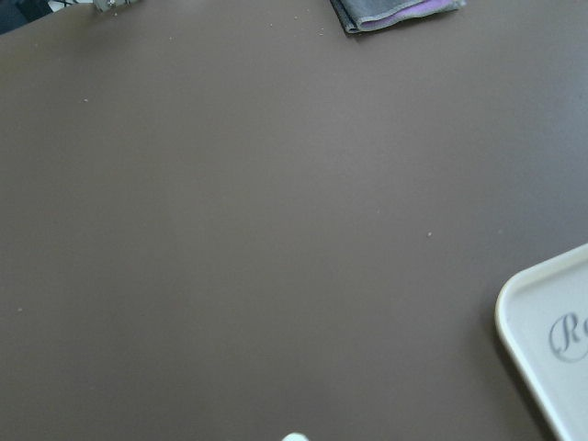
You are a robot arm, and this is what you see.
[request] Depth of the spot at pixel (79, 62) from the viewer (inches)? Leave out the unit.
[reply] 18.4
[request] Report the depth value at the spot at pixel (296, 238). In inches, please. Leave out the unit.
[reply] 13.4
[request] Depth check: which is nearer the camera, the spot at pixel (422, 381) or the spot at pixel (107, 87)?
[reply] spot at pixel (422, 381)
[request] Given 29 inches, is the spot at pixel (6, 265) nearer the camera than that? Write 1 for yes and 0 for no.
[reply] 1
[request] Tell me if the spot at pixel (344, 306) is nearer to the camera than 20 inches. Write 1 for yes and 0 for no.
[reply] 1
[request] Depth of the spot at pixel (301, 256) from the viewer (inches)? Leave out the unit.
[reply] 13.1
